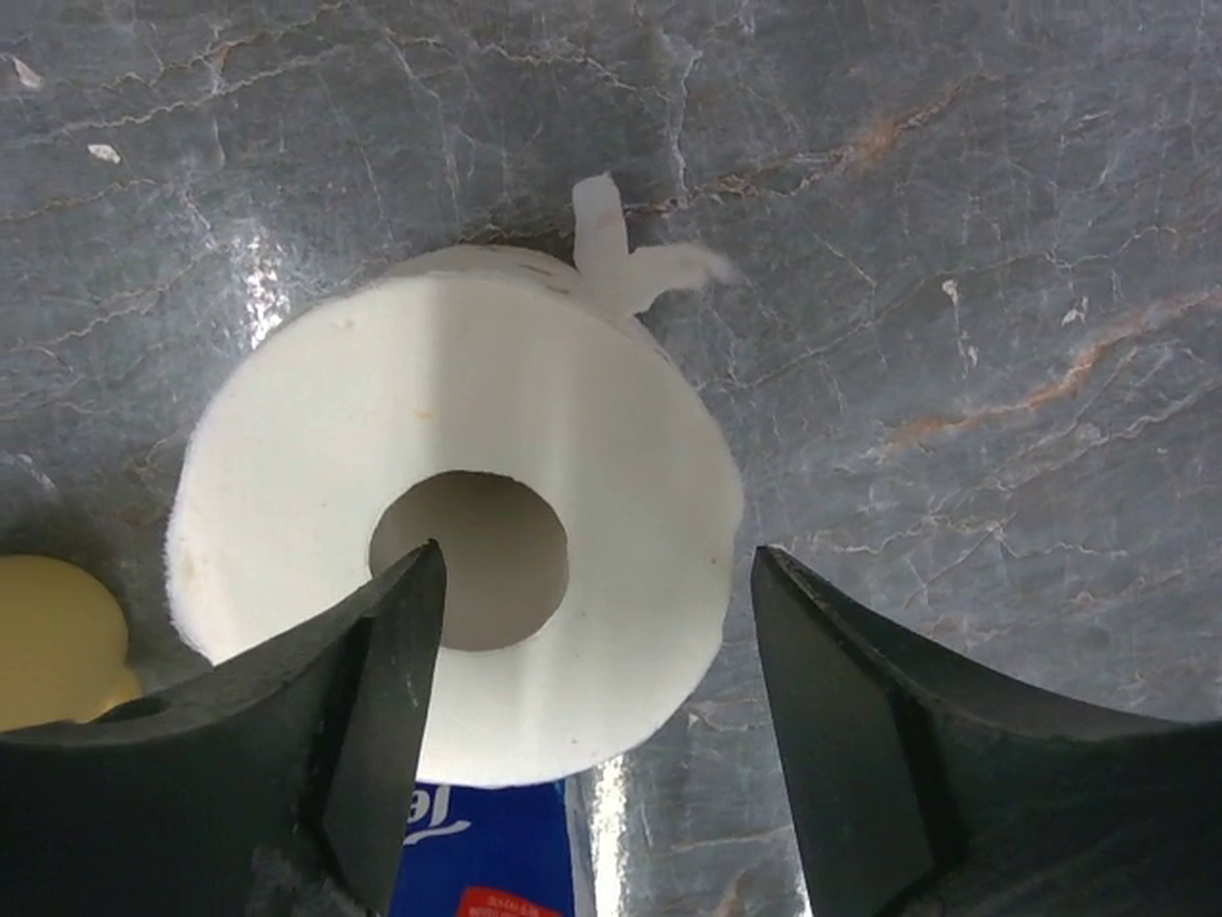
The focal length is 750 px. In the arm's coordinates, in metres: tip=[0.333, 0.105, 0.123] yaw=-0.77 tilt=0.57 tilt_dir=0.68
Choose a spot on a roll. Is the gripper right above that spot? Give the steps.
Roll: pixel (482, 402)
Going straight down, the gripper lands at: (597, 564)
Error right in the picture: about -0.021 m
Error up in the picture: about 0.034 m
Picture right, in the arm's axes = (cos(yaw), sin(yaw)) = (cos(-0.77), sin(-0.77)) = (0.718, -0.696)
Picture up, in the arm's axes = (-sin(yaw), cos(yaw)) = (0.696, 0.718)
Move = error right * picture right + error up * picture up = -0.021 * (0.718, -0.696) + 0.034 * (0.696, 0.718) = (0.009, 0.039) m
Target = tip + move = (0.333, 0.105) + (0.009, 0.039) = (0.342, 0.144) m
Length of the move = sqrt(0.009^2 + 0.039^2) = 0.040 m
Lined up (within 0.02 m)? 0.040 >= 0.02, so no
